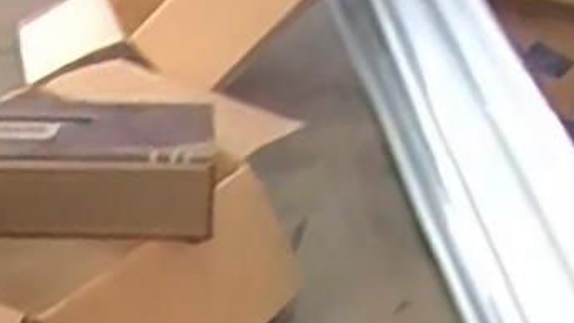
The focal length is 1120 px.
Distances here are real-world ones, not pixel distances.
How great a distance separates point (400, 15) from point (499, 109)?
0.411m

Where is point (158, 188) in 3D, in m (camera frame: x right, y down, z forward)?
(-0.114, 0.024, 0.985)

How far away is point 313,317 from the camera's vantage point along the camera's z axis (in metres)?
1.107

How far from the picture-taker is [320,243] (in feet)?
4.609

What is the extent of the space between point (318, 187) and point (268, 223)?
0.198 m

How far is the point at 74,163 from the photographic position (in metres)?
0.971

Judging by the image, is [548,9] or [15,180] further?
[548,9]

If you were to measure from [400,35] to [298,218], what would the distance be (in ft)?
1.297

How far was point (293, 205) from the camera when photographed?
140.8 cm

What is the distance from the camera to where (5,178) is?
97.4cm

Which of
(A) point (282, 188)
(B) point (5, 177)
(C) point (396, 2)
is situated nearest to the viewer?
(B) point (5, 177)

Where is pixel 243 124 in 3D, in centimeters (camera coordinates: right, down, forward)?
(-5.1, -4.3, 130.4)

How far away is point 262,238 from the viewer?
1.184 m

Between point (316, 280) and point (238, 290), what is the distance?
8.6 centimetres

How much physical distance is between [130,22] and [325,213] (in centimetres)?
78.6

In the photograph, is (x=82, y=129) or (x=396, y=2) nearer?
(x=82, y=129)

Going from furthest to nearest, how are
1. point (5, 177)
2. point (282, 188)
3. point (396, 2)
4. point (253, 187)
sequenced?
point (396, 2)
point (282, 188)
point (253, 187)
point (5, 177)

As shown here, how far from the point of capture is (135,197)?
98.4 cm

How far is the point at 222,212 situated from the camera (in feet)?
3.829

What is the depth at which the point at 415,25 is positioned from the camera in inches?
62.75

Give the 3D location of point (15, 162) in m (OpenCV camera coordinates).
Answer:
(-0.239, 0.000, 0.973)

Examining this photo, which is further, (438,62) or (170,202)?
(438,62)

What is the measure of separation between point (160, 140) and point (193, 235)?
0.091 metres
